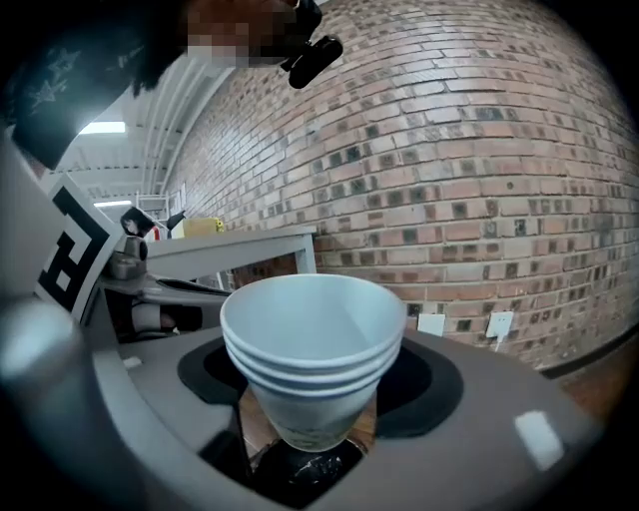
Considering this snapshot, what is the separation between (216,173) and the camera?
910 mm

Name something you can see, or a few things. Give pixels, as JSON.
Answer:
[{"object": "cups", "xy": [312, 344]}]

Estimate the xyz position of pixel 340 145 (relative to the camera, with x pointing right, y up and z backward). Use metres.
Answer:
(0.079, 0.361, -0.453)

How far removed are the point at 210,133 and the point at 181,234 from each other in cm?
119.8

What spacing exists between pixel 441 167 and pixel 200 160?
67.93 inches

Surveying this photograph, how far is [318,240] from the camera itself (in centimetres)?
56.4

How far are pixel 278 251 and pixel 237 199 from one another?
2.065 feet

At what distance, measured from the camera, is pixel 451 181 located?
1.024 ft

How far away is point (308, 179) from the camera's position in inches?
21.40

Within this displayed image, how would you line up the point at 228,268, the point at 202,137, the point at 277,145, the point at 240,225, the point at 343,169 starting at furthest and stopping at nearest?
the point at 202,137, the point at 240,225, the point at 277,145, the point at 343,169, the point at 228,268

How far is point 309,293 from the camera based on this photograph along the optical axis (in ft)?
0.329

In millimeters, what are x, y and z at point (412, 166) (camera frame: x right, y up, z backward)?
(273, 244, -360)

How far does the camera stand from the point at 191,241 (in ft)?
0.651

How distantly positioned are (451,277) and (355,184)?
409mm

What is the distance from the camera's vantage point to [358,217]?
471 millimetres

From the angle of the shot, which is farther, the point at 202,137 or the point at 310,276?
the point at 202,137

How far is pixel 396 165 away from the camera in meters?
0.382

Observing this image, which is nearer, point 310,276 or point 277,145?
point 310,276
